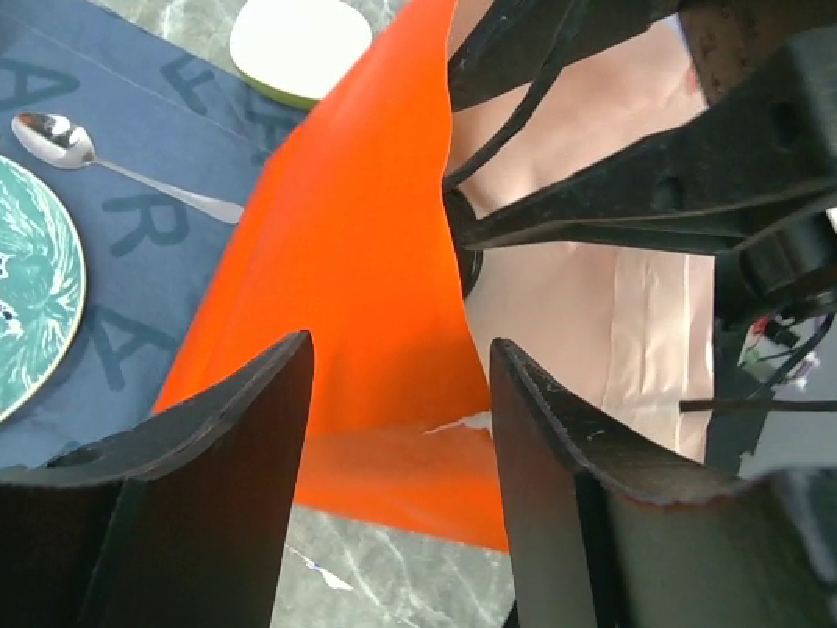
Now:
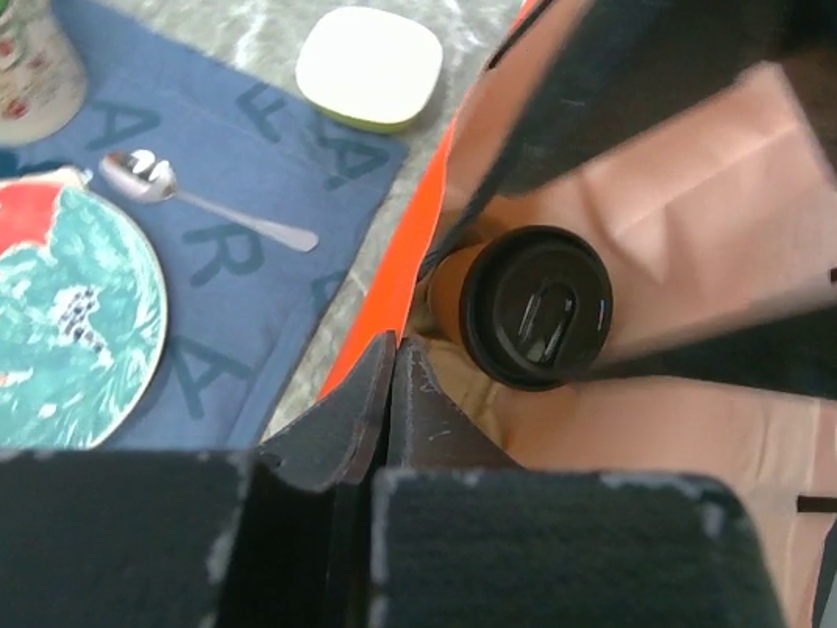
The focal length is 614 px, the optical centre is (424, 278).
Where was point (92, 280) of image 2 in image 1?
[0, 246]
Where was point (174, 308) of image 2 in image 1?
[92, 277]
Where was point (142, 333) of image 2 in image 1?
[58, 301]
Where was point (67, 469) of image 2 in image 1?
on the gripper
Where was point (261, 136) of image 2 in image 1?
[187, 107]
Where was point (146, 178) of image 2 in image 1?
[63, 143]
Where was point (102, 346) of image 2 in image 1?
[11, 315]
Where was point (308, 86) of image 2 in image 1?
[238, 58]
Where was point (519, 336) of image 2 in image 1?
hidden
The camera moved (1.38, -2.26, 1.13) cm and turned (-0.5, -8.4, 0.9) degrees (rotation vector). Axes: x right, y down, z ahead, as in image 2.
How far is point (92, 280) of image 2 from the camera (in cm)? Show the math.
In image 1: (0, 246)
Lens distortion: small
With the camera's turn undone = (0, 246) rotated by (0.5, 8.4, -0.9) degrees = (121, 249)
Shift in y = 249 - 280 = -31 px
Pixels from centre = 249 - 278 = -29 px
Depth = (focal length * move down - pixels from centre * move ahead) / shift = (614 * (-2.26) - (-29) * 1.13) / (-31) = (-1387.64 - (-32.77)) / (-31) = -1354.87 / (-31) = 43.7 cm
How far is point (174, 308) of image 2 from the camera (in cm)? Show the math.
In image 1: (92, 277)
Lens distortion: small
With the camera's turn undone = (92, 277) rotated by (0.5, 8.4, -0.9) degrees = (200, 276)
Shift in y = 276 - 308 = -32 px
Pixels from centre = 276 - 278 = -2 px
Depth = (focal length * move down - pixels from centre * move ahead) / shift = (614 * (-2.26) - (-2) * 1.13) / (-32) = (-1387.64 - (-2.26)) / (-32) = -1385.38 / (-32) = 43.3 cm
